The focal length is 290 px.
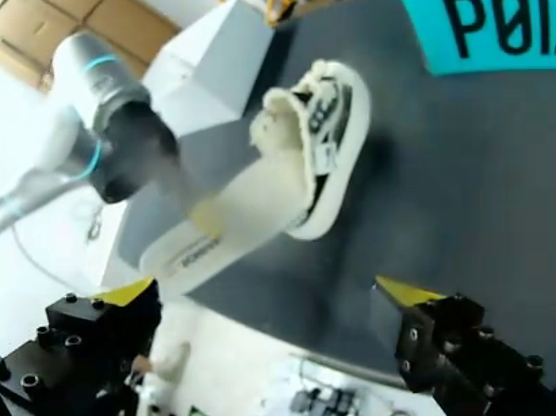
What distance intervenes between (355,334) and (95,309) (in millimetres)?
270

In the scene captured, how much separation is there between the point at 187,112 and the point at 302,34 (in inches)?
12.40

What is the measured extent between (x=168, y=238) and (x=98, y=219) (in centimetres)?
140.4

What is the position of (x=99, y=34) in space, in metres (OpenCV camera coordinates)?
(-0.994, -0.949, 1.146)

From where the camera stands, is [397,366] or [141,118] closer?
[397,366]

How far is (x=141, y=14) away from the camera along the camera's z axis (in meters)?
1.312

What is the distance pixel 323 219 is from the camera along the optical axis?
33.4 centimetres

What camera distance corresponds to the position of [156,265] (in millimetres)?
269

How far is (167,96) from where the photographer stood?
0.535 metres

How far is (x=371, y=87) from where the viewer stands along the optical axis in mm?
385

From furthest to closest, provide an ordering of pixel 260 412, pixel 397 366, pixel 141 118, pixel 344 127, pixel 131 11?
pixel 131 11 → pixel 260 412 → pixel 344 127 → pixel 141 118 → pixel 397 366

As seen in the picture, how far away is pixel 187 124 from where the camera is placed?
642 millimetres

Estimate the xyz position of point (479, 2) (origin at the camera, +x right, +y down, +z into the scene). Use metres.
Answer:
(0.217, -0.207, 0.183)

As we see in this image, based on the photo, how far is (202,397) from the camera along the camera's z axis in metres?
1.266

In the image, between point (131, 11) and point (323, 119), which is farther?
point (131, 11)

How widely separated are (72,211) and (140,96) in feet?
4.491

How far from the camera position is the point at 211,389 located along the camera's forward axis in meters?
1.254
